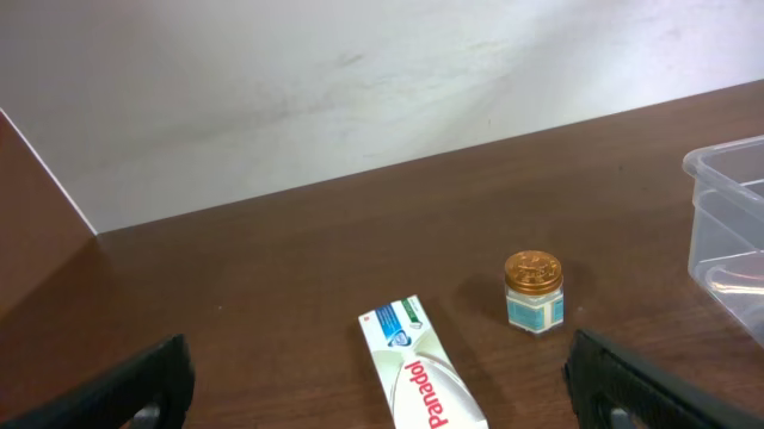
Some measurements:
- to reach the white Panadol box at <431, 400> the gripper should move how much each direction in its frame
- Right: 1.2 in / down: 5.2 in / forward: 3.5 in.
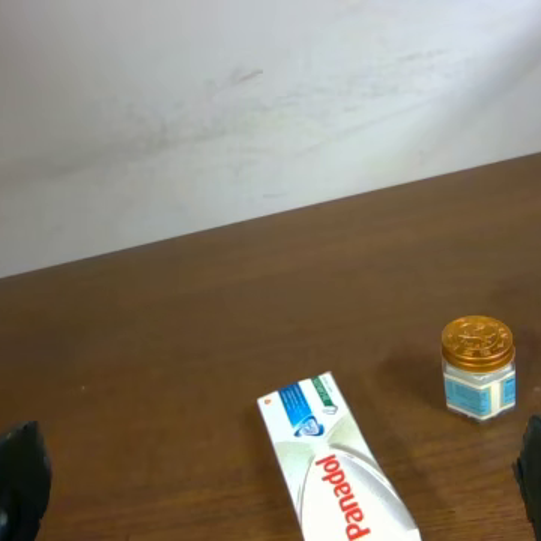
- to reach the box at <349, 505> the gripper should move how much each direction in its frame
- Right: 1.2 in / down: 5.2 in / forward: 3.5 in.
